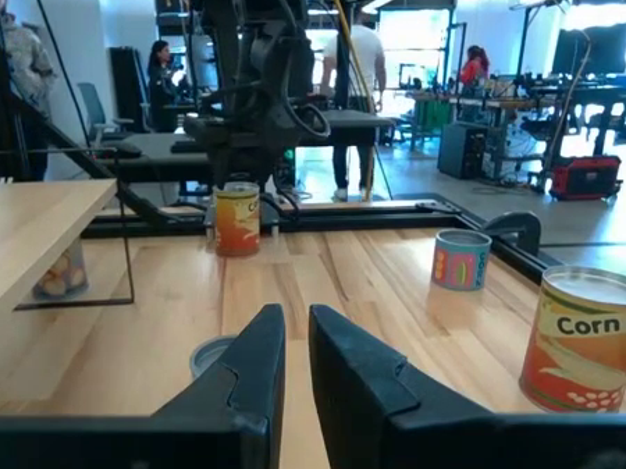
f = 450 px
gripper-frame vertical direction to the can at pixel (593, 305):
Down.
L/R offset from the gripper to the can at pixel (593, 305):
Right by 22.0 cm.
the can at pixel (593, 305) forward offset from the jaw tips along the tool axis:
17.9 cm.
